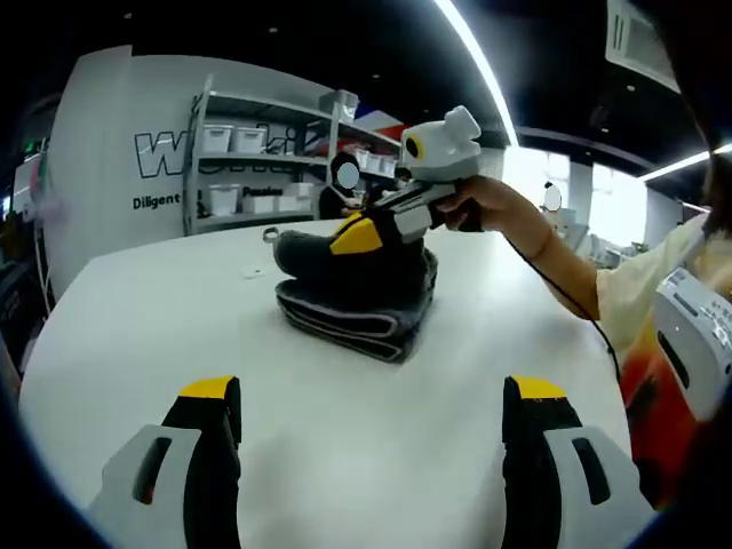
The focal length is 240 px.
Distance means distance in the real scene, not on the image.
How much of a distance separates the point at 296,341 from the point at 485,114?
18.118ft

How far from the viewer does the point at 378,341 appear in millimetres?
220

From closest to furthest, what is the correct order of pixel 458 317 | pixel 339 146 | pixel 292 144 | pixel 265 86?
pixel 458 317, pixel 265 86, pixel 292 144, pixel 339 146

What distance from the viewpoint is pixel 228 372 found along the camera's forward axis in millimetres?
177

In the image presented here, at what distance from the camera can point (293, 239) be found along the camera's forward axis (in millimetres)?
250

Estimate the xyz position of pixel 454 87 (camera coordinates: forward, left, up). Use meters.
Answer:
(2.943, -1.396, 3.082)

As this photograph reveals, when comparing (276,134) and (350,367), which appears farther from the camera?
(276,134)

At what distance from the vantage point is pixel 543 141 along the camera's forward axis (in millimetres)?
4203

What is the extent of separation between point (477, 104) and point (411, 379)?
16.603 feet

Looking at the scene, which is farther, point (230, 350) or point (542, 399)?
point (230, 350)

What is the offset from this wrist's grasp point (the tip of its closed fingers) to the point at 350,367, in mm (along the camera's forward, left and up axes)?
(86, 15, -34)

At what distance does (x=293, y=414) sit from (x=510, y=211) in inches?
11.31

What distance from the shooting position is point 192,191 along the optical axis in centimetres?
143.6

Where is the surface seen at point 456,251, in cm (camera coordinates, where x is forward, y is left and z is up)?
(75.0, -28.2, 7.6)

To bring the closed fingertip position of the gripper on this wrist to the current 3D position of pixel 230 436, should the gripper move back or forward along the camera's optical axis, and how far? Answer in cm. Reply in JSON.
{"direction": "back", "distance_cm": 6.0}

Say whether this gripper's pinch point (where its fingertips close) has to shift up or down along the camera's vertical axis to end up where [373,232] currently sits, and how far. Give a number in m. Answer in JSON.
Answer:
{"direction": "up", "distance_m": 0.089}

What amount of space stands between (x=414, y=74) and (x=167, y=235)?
386.6cm

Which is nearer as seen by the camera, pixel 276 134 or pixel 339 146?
pixel 276 134

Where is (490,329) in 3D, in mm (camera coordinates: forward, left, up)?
(286, -158, -73)

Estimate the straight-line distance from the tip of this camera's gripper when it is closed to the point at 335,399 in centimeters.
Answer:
7.0

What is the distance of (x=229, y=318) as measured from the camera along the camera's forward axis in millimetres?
263

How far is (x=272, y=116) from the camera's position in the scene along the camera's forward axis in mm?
2142

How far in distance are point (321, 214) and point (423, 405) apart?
1679 mm

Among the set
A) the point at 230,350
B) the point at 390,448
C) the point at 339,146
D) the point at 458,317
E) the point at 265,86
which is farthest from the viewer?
the point at 339,146

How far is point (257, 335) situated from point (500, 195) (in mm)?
305

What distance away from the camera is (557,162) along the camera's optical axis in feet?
13.788

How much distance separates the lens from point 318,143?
2.978m
